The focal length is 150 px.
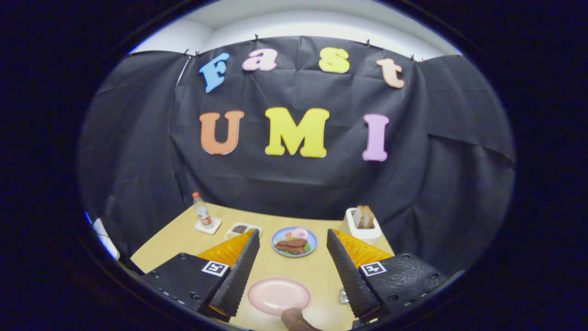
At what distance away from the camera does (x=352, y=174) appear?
82.9cm

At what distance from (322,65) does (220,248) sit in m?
1.015

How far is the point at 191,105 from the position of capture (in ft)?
2.448

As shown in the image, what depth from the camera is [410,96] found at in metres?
0.649

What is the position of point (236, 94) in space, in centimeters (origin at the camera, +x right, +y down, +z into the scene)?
(-38.1, -52.7, 74.3)

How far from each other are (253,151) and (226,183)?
304 millimetres

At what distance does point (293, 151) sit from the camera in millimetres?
817

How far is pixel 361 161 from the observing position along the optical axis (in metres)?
0.810

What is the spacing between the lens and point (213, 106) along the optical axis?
0.760 metres

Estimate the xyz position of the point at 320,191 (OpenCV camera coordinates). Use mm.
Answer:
(131, 158, 860)

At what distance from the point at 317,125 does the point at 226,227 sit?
78.6 centimetres

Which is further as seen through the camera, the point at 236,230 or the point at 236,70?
the point at 236,70

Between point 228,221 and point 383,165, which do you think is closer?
point 228,221

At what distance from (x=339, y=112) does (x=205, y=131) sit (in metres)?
0.842

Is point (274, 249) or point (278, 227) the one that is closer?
point (274, 249)

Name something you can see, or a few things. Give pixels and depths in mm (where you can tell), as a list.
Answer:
- wooden table [183, 239]: 448 mm
- white toaster [365, 233]: 451 mm
- pink plate [279, 295]
- small white tray [242, 229]: 621 mm
- bottle [202, 211]: 539 mm

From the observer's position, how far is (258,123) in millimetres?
786

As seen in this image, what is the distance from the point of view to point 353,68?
2.207 feet
